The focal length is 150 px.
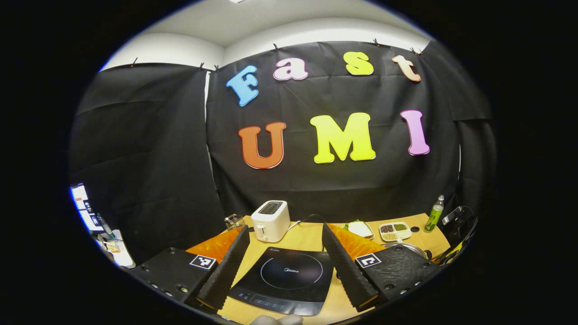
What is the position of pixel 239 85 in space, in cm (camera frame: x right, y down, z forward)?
(-33.5, -62.0, 80.8)

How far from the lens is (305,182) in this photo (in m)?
0.768

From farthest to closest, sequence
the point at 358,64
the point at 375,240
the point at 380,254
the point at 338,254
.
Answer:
the point at 358,64
the point at 375,240
the point at 338,254
the point at 380,254

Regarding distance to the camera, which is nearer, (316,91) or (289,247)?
(289,247)

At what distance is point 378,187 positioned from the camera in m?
0.657

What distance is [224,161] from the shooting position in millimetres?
886

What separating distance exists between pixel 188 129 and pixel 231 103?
35.5cm

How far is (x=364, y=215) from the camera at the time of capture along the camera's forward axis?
690 millimetres

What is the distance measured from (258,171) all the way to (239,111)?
0.452m

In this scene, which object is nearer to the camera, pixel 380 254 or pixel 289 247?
pixel 380 254

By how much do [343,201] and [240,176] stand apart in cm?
63.2

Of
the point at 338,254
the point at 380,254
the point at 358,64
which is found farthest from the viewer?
the point at 358,64

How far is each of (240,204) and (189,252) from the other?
2.919 feet

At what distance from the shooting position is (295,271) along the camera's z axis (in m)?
0.323

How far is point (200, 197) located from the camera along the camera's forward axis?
2.634ft

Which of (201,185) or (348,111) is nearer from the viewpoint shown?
(348,111)

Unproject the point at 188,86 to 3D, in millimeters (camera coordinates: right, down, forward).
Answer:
(-729, -653, 716)

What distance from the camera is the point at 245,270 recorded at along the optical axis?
0.364m

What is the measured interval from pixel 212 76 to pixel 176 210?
1170 mm

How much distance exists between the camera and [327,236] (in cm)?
12.5

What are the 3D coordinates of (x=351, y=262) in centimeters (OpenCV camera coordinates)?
(4.1, 7.1, 6.5)

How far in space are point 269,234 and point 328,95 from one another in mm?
823

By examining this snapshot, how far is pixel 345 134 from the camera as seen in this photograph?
2.263 ft
